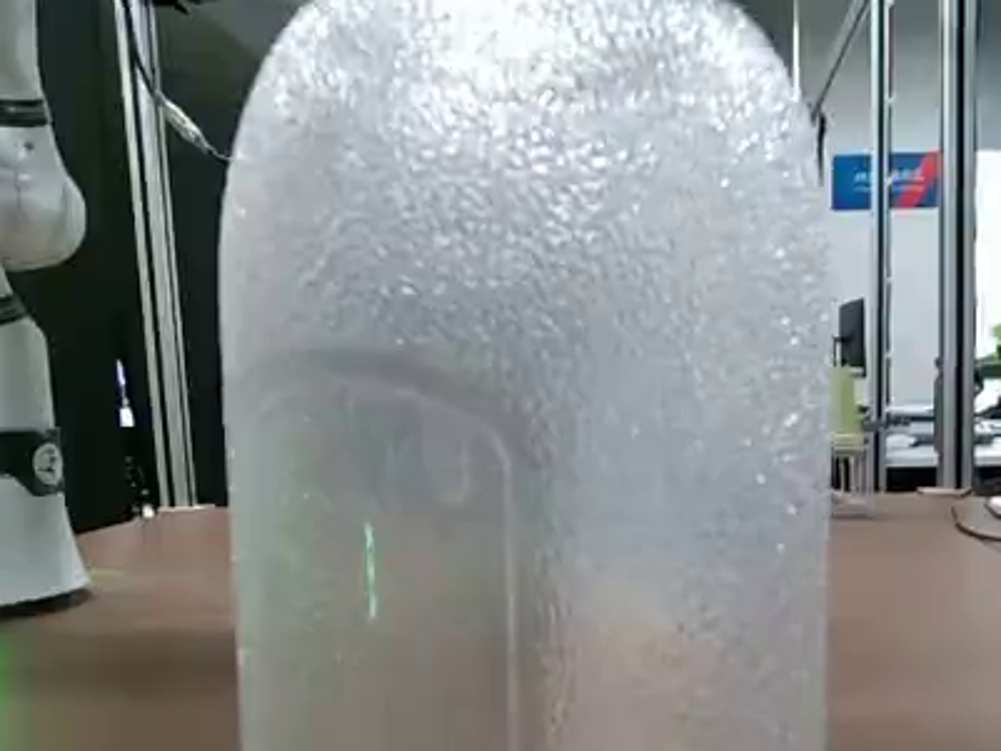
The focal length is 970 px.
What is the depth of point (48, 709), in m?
0.539
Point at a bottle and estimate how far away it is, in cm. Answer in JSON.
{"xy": [525, 308], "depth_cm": 10.9}
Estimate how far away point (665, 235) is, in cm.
11.2
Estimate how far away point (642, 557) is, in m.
0.116
